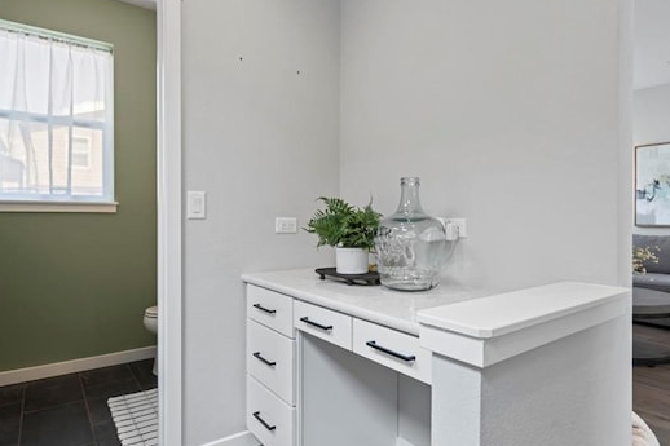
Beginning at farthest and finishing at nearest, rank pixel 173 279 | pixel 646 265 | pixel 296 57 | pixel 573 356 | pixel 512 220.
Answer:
pixel 646 265
pixel 296 57
pixel 173 279
pixel 512 220
pixel 573 356

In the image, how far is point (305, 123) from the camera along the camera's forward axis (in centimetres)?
233

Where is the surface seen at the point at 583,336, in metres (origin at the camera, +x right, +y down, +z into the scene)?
(0.66, 0.30, 1.08)

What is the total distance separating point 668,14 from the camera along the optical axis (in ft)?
10.9

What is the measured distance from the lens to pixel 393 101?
209 centimetres

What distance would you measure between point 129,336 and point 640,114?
20.4 ft

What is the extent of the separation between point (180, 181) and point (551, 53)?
1.57m

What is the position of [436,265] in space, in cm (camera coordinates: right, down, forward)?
(44, 18, 179)

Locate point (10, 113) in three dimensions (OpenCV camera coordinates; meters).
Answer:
(-2.14, -0.73, 2.90)

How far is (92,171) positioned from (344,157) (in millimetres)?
1981

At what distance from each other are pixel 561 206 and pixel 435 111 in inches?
28.6

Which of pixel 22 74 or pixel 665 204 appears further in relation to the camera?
pixel 665 204

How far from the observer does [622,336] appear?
1.24 meters

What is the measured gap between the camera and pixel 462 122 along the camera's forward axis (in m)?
1.74

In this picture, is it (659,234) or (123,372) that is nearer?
(123,372)

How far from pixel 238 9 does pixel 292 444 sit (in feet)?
6.52

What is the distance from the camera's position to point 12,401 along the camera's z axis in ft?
8.62

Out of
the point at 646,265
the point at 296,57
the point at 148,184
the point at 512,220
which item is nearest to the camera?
the point at 512,220

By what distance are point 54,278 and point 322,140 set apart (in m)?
2.15

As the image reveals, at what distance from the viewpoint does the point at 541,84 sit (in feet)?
4.74

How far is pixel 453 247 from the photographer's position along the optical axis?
1.78 meters

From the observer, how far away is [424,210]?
6.20 ft
